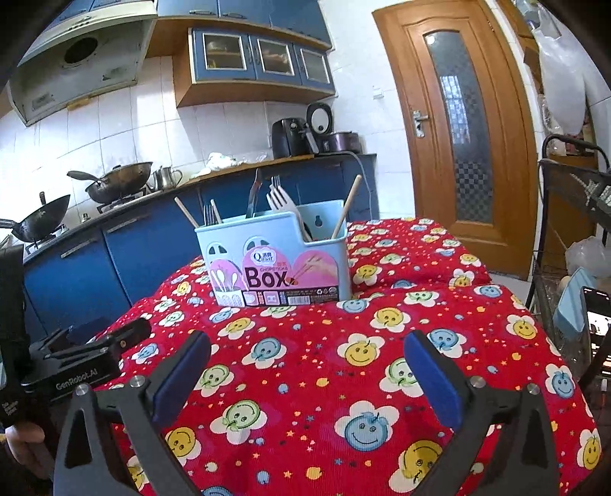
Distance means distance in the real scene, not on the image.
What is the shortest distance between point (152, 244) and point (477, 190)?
165.9 cm

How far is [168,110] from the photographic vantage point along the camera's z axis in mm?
954

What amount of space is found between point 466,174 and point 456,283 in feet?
4.138

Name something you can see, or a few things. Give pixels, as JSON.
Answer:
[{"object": "black wire rack", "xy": [573, 229]}, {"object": "chopstick", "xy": [346, 208]}]

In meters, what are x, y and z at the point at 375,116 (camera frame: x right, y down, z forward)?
(0.480, -1.032, 1.346)

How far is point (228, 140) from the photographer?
4.148 ft

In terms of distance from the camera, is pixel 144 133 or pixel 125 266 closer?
pixel 125 266

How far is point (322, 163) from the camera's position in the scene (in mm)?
1167

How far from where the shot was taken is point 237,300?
11.72 inches

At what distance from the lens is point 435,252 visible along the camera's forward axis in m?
0.329

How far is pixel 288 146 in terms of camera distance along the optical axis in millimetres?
1237

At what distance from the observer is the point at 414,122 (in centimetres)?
116.5

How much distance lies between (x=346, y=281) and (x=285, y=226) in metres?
0.094

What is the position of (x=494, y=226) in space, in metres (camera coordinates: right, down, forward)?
(1.162, -0.236, 1.086)

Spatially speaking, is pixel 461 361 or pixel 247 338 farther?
pixel 247 338

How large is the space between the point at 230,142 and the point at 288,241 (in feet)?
4.418

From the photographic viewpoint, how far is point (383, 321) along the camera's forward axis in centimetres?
21.4

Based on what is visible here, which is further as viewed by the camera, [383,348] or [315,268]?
[315,268]
